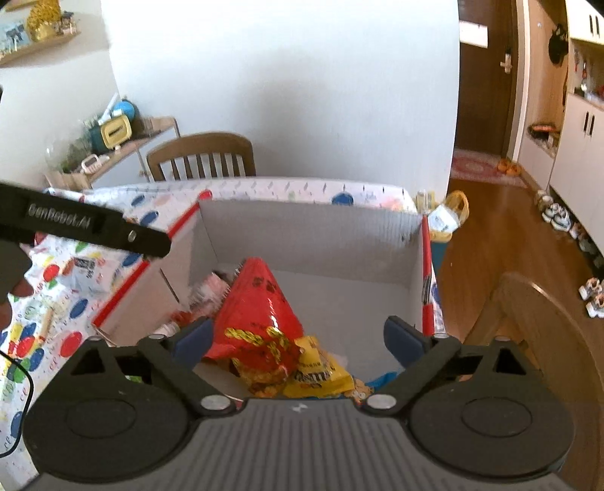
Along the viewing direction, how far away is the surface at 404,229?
28.5 cm

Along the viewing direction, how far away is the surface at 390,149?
109.9 cm

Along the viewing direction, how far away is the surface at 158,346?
7.9 cm

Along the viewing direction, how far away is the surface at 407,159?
111.0 cm

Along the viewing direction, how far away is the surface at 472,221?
158.7 cm

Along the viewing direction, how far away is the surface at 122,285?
24.0 cm

